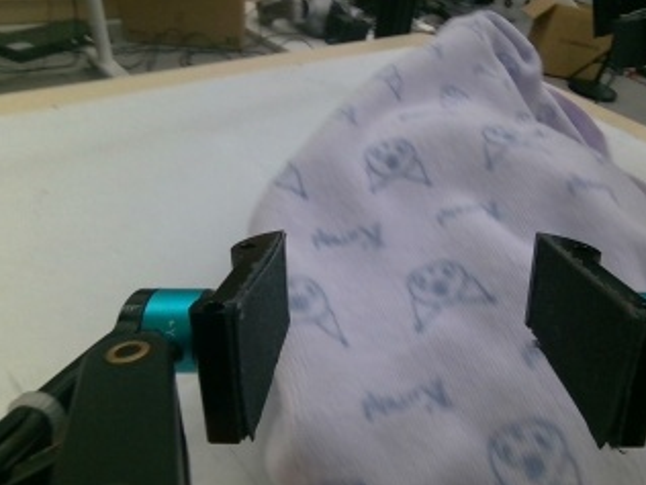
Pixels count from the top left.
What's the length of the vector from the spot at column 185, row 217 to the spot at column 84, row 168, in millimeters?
Approximately 71 millimeters.
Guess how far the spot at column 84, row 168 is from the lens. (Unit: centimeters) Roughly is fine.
Its depth is about 26 centimeters.
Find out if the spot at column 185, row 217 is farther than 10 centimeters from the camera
yep
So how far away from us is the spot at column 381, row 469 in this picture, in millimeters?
Roughly 113 millimeters from the viewpoint.
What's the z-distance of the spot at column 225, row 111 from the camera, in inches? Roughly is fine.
About 13 inches from the camera.
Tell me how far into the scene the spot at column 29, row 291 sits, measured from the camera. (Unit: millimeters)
About 192 millimeters from the camera.
